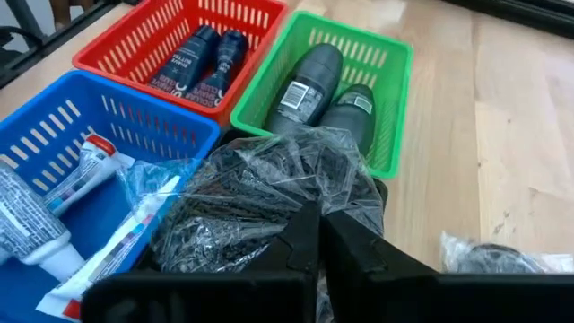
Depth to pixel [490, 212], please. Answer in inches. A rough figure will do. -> 10
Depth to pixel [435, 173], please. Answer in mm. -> 259
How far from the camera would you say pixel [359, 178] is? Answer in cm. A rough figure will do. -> 12
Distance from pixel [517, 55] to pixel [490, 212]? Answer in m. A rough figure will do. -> 0.27
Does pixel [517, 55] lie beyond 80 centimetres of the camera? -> no
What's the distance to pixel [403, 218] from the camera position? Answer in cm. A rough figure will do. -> 23
